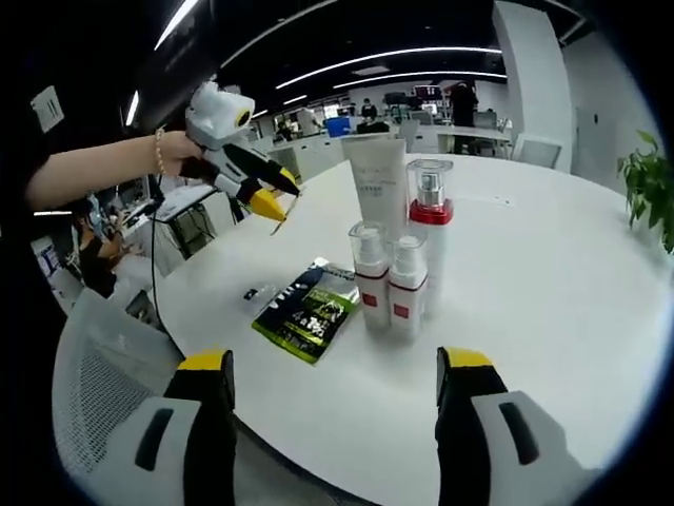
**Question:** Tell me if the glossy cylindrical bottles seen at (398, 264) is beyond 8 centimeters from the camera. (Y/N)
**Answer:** Y

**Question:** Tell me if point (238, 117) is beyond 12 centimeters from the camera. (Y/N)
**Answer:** Y

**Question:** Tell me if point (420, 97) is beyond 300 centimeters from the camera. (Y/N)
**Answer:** Y

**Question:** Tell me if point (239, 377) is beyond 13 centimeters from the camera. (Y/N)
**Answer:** Y

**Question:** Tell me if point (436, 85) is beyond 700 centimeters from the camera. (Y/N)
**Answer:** N

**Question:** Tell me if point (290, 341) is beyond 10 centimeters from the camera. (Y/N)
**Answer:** Y

